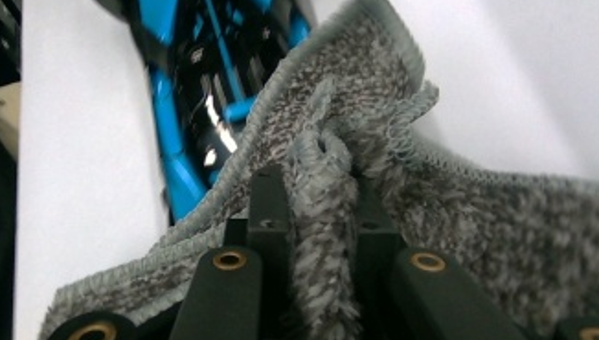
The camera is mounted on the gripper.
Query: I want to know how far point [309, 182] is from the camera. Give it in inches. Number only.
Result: 3.3
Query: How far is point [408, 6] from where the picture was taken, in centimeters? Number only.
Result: 16.7
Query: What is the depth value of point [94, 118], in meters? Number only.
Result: 0.167
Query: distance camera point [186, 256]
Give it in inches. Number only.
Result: 3.5
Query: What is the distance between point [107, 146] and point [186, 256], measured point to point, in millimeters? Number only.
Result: 94
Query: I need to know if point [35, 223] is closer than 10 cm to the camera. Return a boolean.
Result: False
